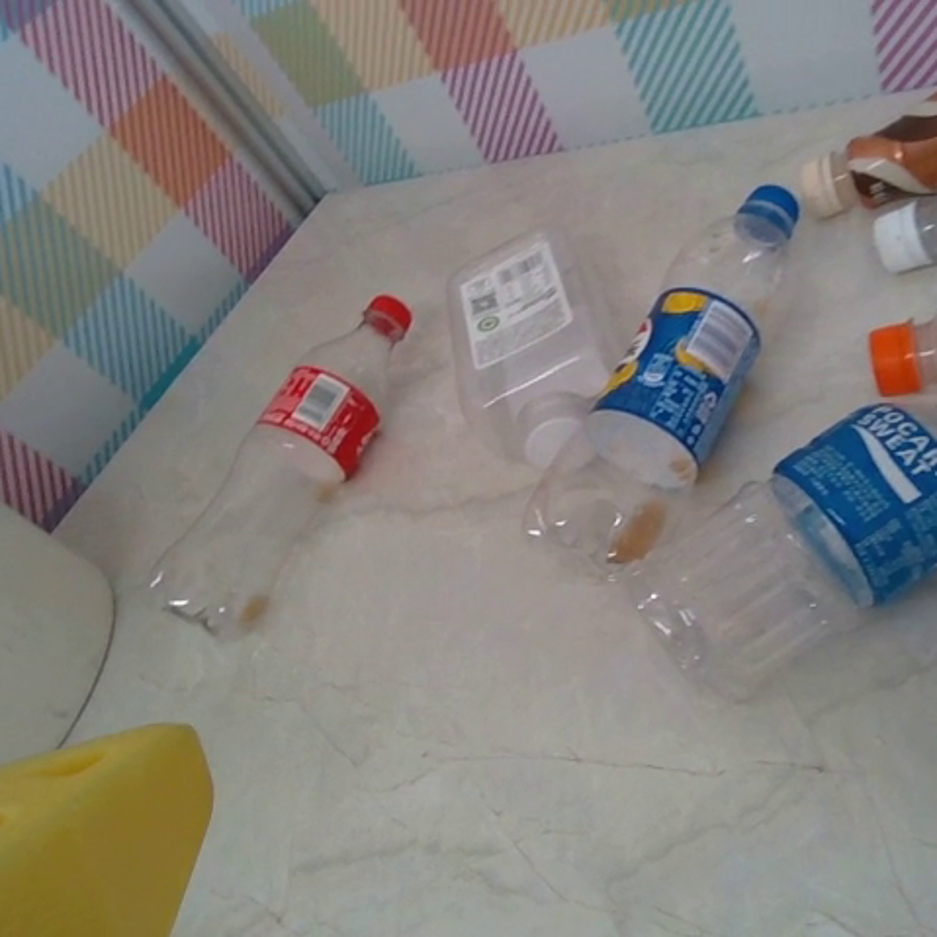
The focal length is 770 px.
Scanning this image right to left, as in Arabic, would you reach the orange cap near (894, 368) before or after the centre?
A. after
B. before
B.
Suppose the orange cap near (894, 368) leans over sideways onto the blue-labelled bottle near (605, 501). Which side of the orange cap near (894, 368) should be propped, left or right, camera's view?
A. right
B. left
B.
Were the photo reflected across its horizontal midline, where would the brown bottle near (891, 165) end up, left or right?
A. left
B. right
B.
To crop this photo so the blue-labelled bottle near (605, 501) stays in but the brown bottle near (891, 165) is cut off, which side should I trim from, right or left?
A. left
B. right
B.
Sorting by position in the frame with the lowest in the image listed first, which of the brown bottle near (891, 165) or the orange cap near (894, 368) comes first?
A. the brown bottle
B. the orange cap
B.
